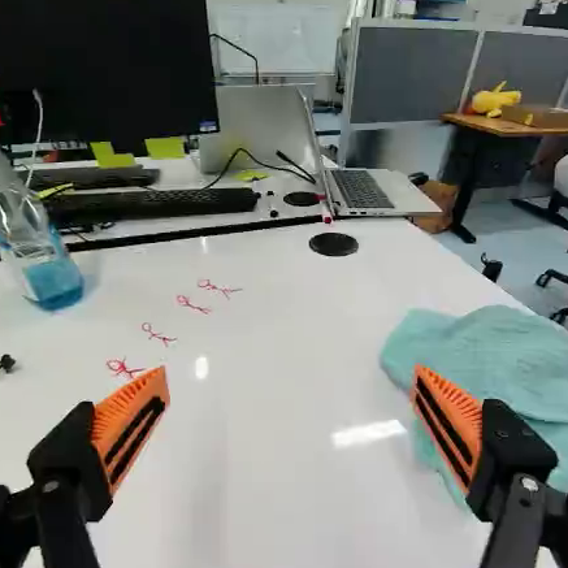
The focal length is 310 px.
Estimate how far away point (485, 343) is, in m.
0.299
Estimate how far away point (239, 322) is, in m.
0.407
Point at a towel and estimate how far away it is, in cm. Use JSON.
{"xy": [501, 352], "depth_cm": 28.6}
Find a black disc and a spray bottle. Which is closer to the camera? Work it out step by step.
Black disc: at (330, 243), depth ≈ 56.9 cm
Spray bottle: at (9, 211), depth ≈ 32.0 cm
Compare the depths: 32.0 < 56.9
Closer: spray bottle
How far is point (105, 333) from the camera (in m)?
0.390
